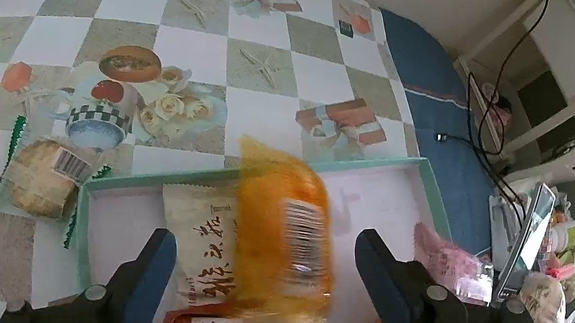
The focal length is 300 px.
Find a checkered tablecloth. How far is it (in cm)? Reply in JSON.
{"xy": [217, 56], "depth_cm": 25.0}
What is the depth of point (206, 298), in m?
0.153
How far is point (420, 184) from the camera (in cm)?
26.3
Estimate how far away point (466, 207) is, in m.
0.303
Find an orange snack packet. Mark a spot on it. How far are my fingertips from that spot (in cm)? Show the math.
Where the fingertips would meet: pixel (262, 232), depth ~ 13.1 cm
Orange snack packet: pixel (289, 235), depth ~ 15.3 cm
Forward = object depth - fingertip depth = 15.3 - 13.1 = 2.2 cm
Right of the fingertips ~ 1.4 cm
Down from the fingertips ~ 0.7 cm
Total distance = sqrt(forward**2 + right**2 + down**2) = sqrt(2.2**2 + 1.4**2 + 0.7**2) = 2.7 cm
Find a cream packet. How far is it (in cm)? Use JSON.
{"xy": [202, 249], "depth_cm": 16.5}
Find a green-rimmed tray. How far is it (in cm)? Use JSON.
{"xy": [430, 177], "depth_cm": 25.4}
